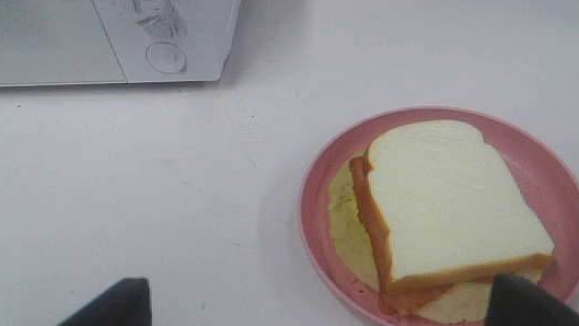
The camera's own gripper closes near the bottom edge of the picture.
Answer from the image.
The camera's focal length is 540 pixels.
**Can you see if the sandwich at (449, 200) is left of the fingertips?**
no

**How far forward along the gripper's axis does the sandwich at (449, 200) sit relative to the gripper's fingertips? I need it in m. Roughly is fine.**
0.24 metres or so.

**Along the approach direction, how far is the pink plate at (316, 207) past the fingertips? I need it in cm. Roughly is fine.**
28 centimetres or so.

